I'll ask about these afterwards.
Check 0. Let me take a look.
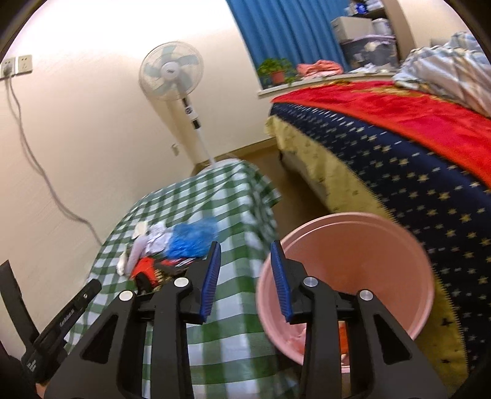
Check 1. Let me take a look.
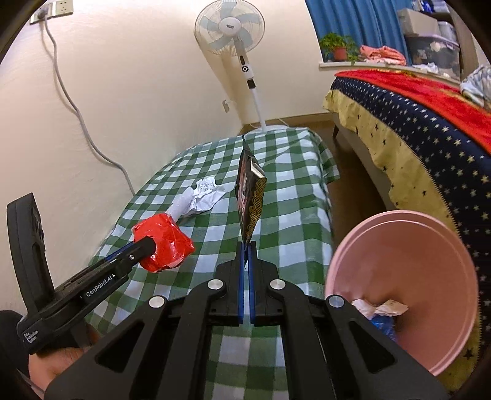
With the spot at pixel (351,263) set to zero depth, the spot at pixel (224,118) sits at 952 mm.
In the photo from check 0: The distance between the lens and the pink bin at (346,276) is 327 mm.
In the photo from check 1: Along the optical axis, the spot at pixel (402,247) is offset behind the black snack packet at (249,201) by 130 mm.
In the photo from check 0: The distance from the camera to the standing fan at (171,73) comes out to 931 mm.
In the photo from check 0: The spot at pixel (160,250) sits 360 mm from the camera.
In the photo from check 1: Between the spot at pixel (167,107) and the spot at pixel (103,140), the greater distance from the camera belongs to the spot at pixel (167,107).
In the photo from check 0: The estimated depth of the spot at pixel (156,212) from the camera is 537 mm.
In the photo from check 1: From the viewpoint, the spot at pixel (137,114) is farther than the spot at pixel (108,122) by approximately 102 mm.
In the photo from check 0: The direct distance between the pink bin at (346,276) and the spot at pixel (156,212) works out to 540 mm.
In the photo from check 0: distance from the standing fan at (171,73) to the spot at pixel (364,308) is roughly 1330 mm
